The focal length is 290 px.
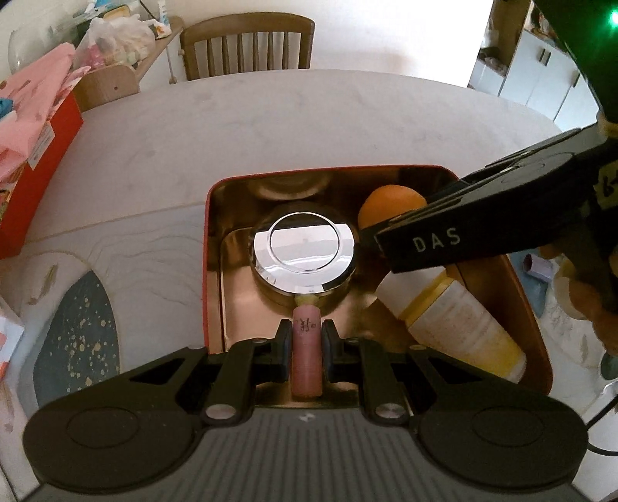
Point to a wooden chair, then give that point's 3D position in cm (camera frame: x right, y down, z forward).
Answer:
(248, 24), at (-19.5, -78.4, 72.2)

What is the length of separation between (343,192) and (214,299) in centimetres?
11.8

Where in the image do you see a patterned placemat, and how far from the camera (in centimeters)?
(77,328), 17.4 centimeters

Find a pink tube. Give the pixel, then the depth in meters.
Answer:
(306,363), 0.127 meters

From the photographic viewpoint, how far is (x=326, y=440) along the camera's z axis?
0.051 metres

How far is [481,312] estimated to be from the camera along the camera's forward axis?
0.145 m

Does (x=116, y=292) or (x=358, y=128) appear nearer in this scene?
(x=116, y=292)

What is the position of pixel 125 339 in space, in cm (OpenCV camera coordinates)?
(-13.2, 6.0, 17.5)

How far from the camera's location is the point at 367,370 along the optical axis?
7.9 cm

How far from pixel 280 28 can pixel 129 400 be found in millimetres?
1064

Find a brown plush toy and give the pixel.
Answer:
(586, 305)

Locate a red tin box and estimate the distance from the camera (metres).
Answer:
(206, 270), 0.140 metres

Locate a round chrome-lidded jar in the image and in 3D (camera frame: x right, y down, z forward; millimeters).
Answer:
(305, 250), at (0, -4, 190)

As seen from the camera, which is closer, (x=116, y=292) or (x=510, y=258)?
(x=116, y=292)

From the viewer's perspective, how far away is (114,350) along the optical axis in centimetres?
17.0

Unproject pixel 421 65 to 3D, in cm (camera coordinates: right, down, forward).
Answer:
(51.7, -86.2, 101.3)

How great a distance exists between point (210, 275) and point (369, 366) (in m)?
0.104

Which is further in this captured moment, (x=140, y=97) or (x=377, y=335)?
(x=140, y=97)

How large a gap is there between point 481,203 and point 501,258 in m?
0.110

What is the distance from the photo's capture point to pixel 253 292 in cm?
19.9

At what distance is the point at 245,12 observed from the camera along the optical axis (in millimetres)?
726

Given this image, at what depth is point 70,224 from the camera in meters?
0.230

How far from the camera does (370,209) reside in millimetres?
187
